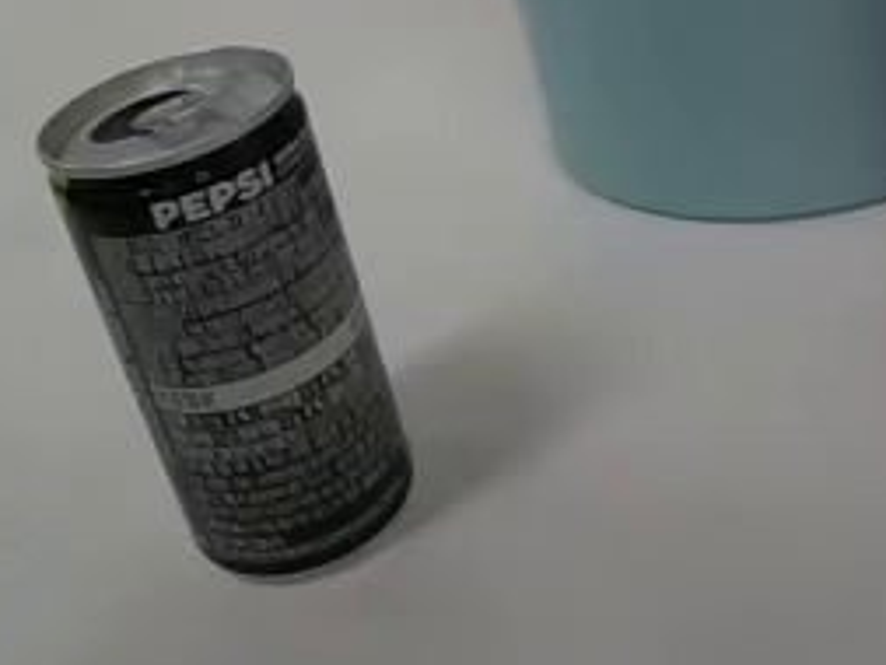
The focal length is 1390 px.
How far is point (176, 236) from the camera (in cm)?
25.6
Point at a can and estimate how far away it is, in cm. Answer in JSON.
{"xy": [208, 229], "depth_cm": 25.7}
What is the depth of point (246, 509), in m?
0.285
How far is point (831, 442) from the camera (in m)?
0.294
